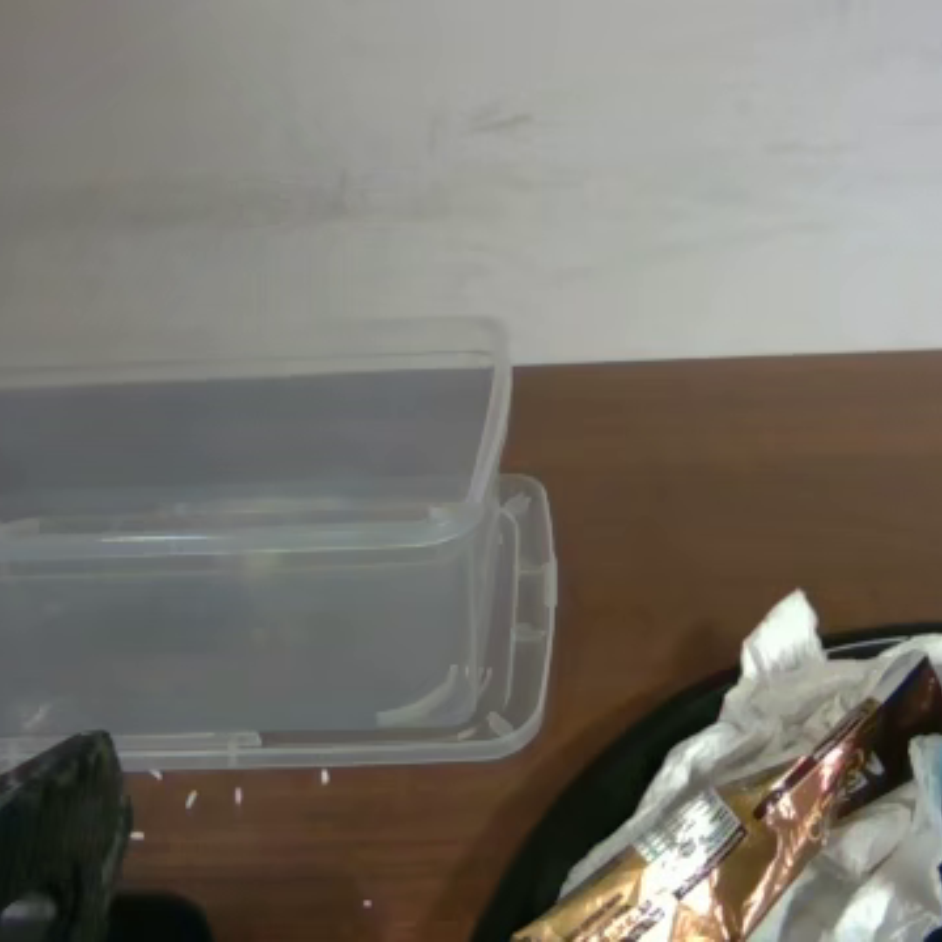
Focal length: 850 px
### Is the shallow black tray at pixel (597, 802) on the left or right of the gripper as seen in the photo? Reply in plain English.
Right, I think.

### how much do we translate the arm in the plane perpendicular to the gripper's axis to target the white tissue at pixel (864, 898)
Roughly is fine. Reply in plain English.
Go 91 mm to the right and 141 mm down.

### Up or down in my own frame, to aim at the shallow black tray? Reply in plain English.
It's down.

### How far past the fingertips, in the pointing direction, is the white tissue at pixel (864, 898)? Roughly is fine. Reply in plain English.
91 mm from the fingertips.

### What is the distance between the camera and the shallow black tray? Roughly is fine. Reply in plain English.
Maybe 277 mm.

